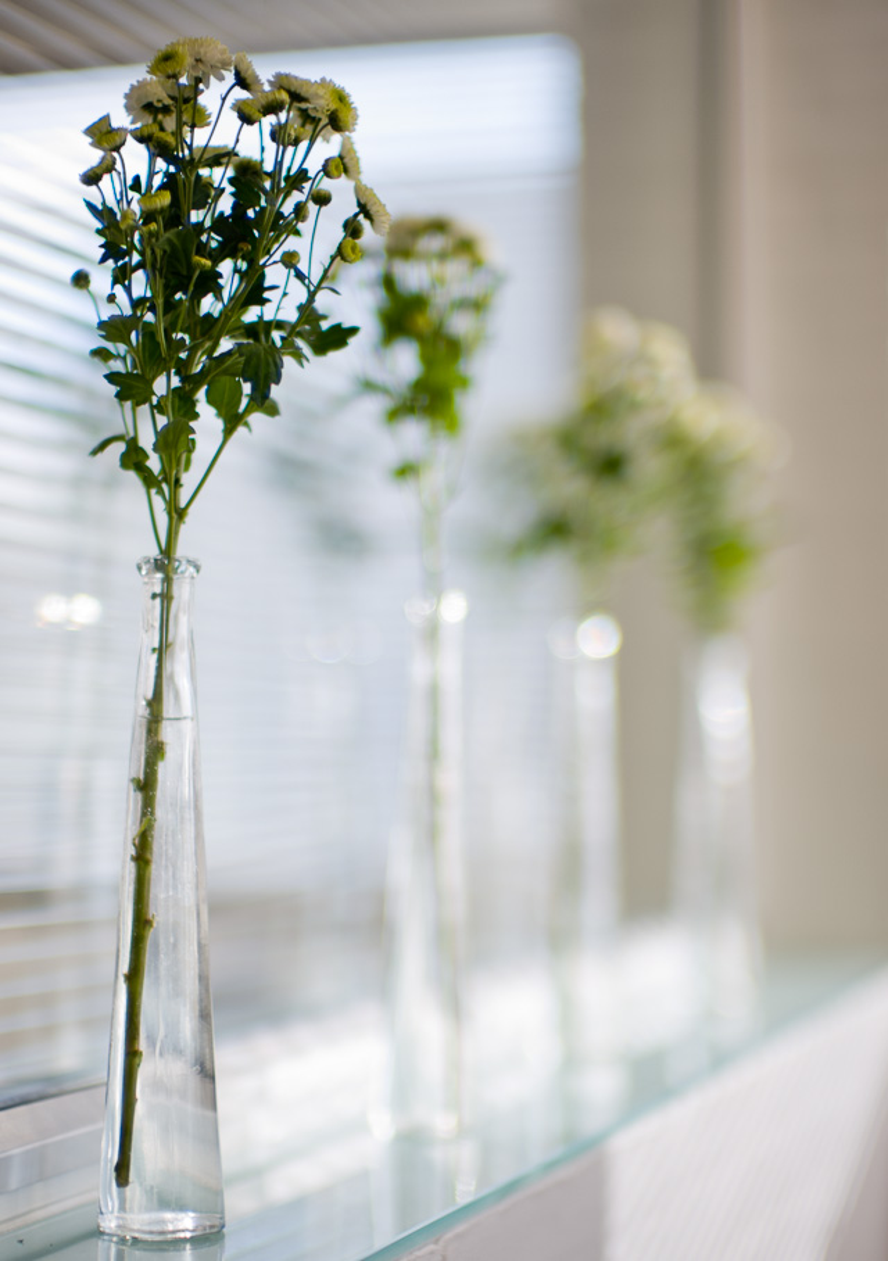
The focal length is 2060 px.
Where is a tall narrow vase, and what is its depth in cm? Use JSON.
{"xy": [165, 952], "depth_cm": 75.6}
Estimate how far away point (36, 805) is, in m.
0.89
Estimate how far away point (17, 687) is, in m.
0.88
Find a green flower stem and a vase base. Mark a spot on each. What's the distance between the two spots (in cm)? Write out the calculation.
Green flower stem: at (142, 871), depth ≈ 75.4 cm
Vase base: at (160, 1224), depth ≈ 76.3 cm
Offset across the image ≈ 13.2 cm
Depth offset = 76.3 - 75.4 = 0.9 cm
Distance = √(offset across the image² + depth offset²) = √(13.2² + 0.9²) = 13.2 cm
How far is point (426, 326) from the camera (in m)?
0.99
